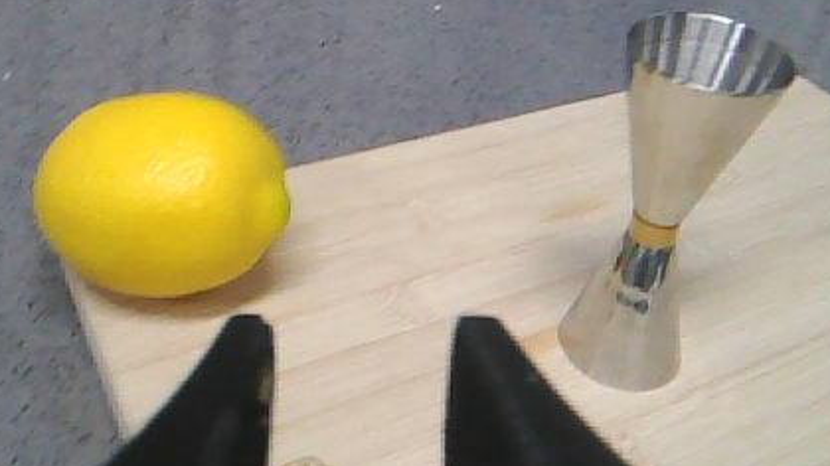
[request] Can you tell whether the lemon is broader than 2 inches? Return a boolean.
[reply] True
[request] how far apart the lemon seen at (161, 200) and the jigger seen at (706, 76)
Use inches.
[reply] Straight line: 6.6 inches.
[request] What is the depth value of the lemon? Use inches.
[reply] The lemon sits about 11.8 inches away.
